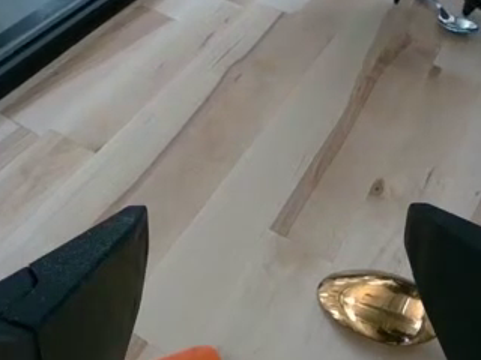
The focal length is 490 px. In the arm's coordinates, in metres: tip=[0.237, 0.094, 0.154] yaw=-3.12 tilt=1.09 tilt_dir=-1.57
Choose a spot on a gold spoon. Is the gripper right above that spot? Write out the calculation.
Gold spoon: pixel (369, 299)
Spot straight below the gripper: below the picture
Gap right in the picture ≈ 0.070 m
Gap up in the picture ≈ 0.056 m
Picture right, in the arm's axes = (cos(yaw), sin(yaw)) = (cos(-3.12), sin(-3.12)) = (-1.000, -0.022)
Picture up, in the arm's axes = (-sin(yaw), cos(yaw)) = (0.022, -1.000)
Move = gap right × picture right + gap up × picture up = 0.070 × (-1.000, -0.022) + 0.056 × (0.022, -1.000) = (-0.069, -0.058) m
Target = tip + move = (0.237, 0.094) + (-0.069, -0.058) = (0.168, 0.036) m
Distance to move = √((-0.069)² + (-0.058)²) = 0.090 m
Lined up (within 0.02 m)? 0.090 ≥ 0.02, so no
